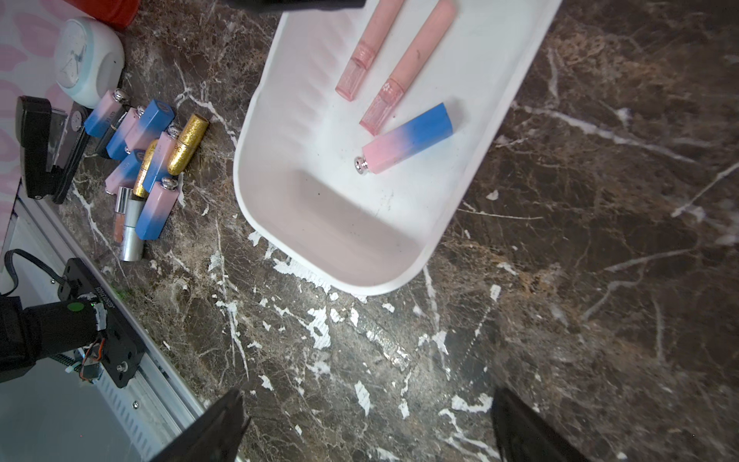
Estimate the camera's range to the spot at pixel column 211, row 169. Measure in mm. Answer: 303 millimetres
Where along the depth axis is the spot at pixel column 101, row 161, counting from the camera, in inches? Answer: 15.0 inches
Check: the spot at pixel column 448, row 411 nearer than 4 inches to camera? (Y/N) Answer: N
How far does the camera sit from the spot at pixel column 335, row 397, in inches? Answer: 9.7 inches
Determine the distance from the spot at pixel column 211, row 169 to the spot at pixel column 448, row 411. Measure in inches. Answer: 13.2 inches
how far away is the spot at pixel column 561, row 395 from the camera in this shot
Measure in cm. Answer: 18.3 centimetres
